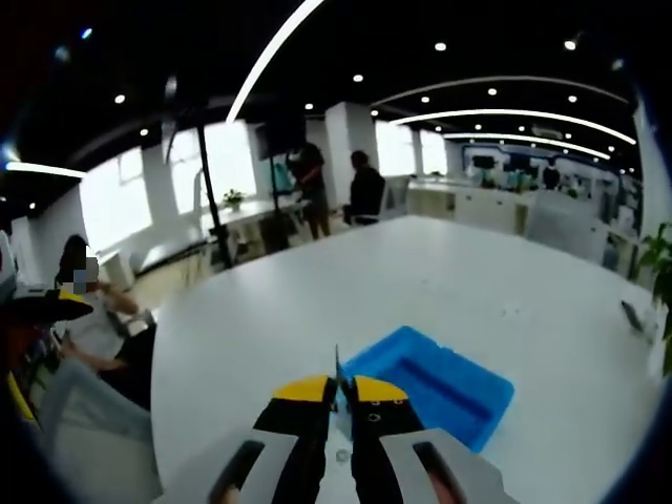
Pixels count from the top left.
<question>distance camera pixel (316, 396)
(Unit: m) Number only.</question>
<answer>0.08</answer>
<question>distance camera pixel (309, 201)
(Unit: m) Number only.</question>
<answer>2.25</answer>
<question>How far away from the viewer does pixel (351, 171) sit, in m? Number only.</question>
<answer>3.52</answer>
<question>Pixel (306, 179): more than 3 meters from the lens or not? Reply YES or NO.</question>
<answer>NO</answer>
<question>How much depth separates pixel (314, 170) from pixel (502, 165), in m? Number only.</question>
<answer>1.57</answer>
<question>Find the distance between pixel (445, 314) and the camera. (Unit: m) Number only.</question>
<answer>0.37</answer>
